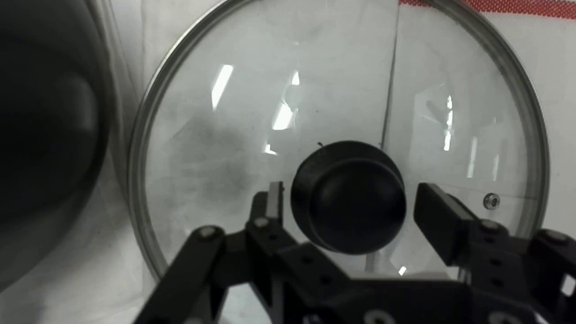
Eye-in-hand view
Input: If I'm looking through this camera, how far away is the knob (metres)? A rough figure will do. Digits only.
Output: 0.16
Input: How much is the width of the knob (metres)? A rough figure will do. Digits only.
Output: 0.06
